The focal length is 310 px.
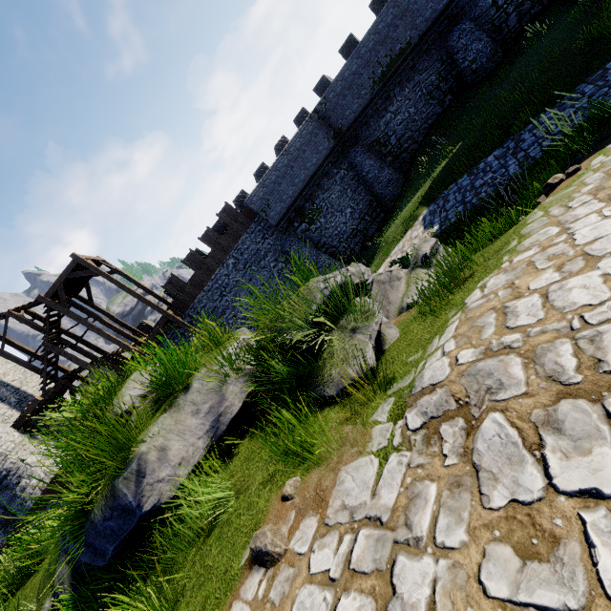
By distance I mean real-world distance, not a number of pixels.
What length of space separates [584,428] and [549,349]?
0.50 metres

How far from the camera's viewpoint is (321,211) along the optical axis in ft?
74.3

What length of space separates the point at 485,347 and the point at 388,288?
3.70 metres

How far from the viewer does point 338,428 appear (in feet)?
9.36

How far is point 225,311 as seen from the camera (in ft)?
70.4

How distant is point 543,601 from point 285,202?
2201 centimetres

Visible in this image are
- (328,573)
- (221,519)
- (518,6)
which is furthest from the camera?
(518,6)

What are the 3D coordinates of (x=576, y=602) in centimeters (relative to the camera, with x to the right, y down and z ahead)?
(91, 100, 102)

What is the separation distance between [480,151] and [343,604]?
14613mm

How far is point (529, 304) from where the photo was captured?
2236mm

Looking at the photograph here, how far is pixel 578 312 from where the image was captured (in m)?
1.87

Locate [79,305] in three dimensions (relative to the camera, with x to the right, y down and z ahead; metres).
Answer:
(-14.47, 0.03, 19.58)

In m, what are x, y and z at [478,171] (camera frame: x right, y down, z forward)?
(6.38, -4.94, 11.24)

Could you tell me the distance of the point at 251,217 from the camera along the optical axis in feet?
69.7

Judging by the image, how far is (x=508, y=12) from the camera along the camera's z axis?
1675 cm

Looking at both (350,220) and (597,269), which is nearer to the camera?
(597,269)

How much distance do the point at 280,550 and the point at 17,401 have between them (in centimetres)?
2542

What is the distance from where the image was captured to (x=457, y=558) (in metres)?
1.39

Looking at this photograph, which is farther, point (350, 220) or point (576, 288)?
point (350, 220)

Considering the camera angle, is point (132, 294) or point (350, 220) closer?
point (132, 294)

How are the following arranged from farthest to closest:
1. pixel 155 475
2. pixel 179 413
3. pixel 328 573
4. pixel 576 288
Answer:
pixel 179 413
pixel 155 475
pixel 576 288
pixel 328 573

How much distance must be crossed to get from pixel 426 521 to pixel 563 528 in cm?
64

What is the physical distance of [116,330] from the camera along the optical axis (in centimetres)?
2039
